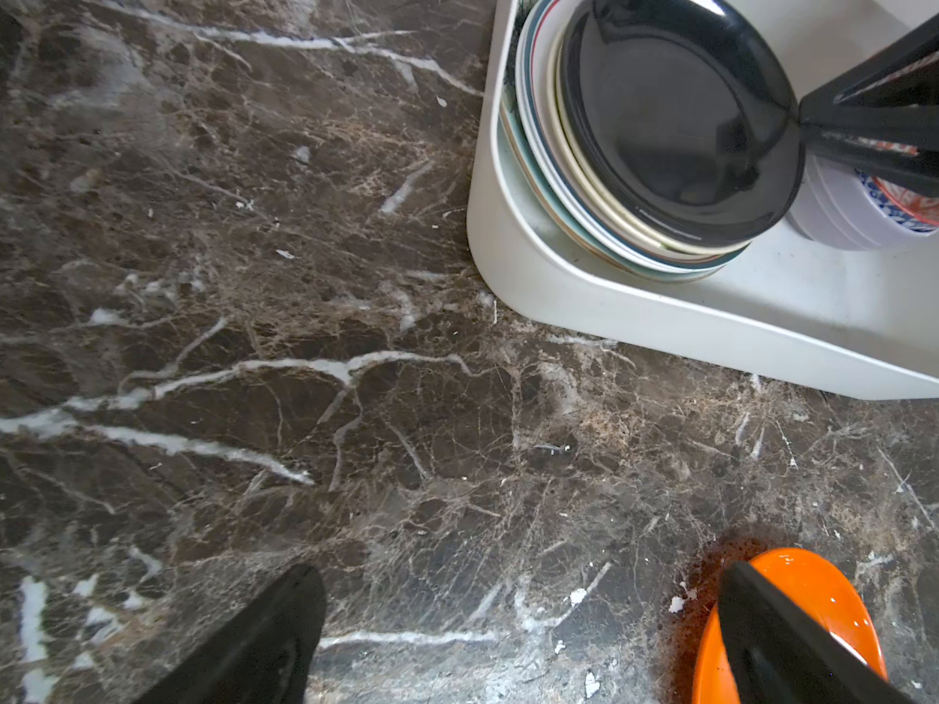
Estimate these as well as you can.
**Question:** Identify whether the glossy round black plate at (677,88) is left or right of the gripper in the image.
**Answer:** right

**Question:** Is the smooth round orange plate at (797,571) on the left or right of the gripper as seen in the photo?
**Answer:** right

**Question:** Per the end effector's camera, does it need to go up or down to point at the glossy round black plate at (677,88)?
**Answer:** up

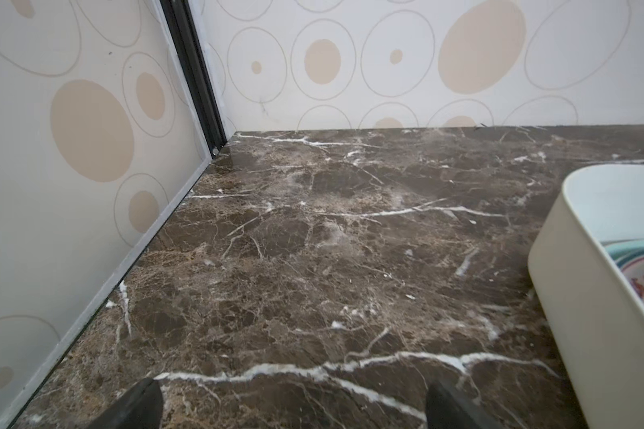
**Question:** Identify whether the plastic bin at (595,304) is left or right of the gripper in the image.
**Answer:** right

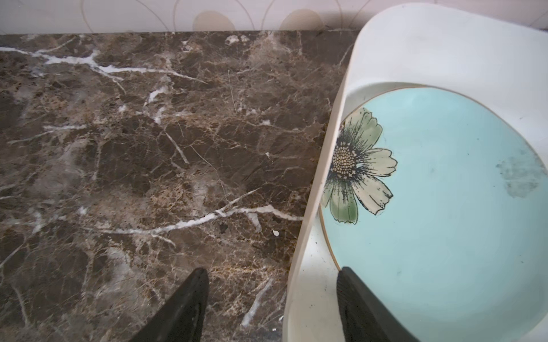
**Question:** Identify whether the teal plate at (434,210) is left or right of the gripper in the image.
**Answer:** right

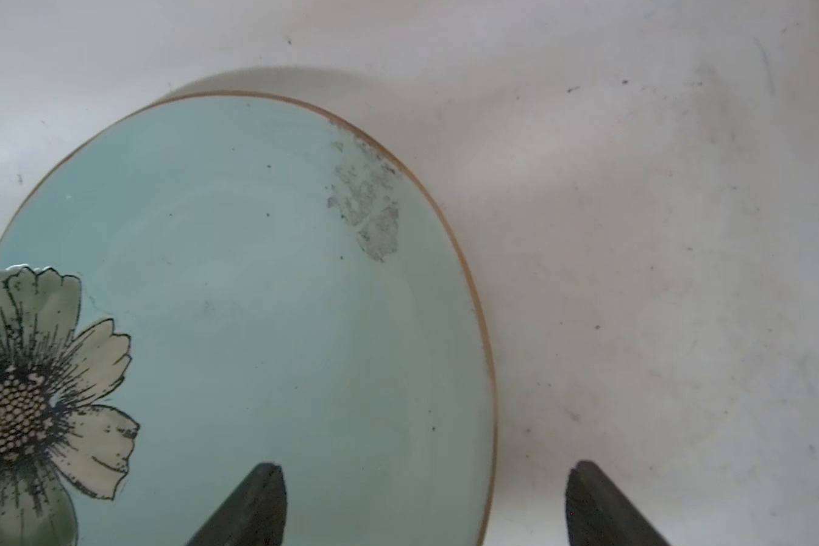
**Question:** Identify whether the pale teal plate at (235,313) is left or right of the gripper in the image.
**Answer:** left

